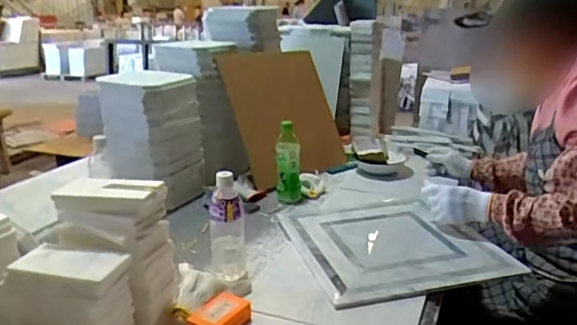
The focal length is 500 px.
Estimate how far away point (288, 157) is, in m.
1.291
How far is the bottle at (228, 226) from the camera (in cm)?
96.2
